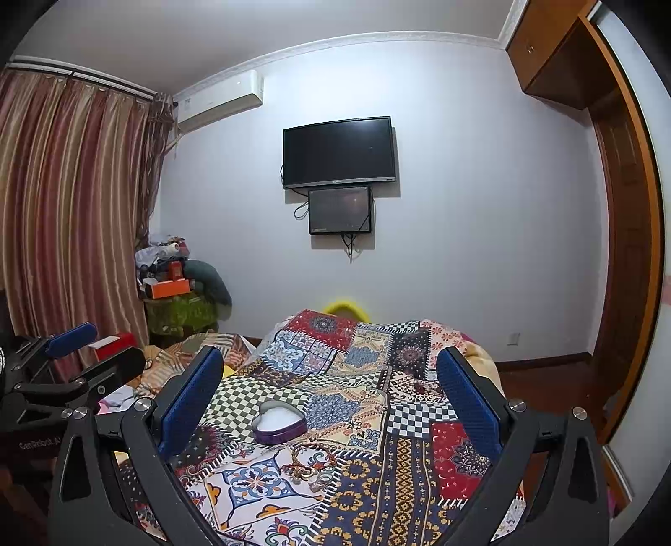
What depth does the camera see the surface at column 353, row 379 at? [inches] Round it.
Looks like 24 inches.

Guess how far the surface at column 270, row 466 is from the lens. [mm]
Depth: 302 millimeters.

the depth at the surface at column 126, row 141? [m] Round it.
The surface at column 126, row 141 sits about 1.47 meters away.

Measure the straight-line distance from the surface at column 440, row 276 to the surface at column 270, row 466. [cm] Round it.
approx 148 centimeters

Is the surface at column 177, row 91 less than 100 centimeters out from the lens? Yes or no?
no

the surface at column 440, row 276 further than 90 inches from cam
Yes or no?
no

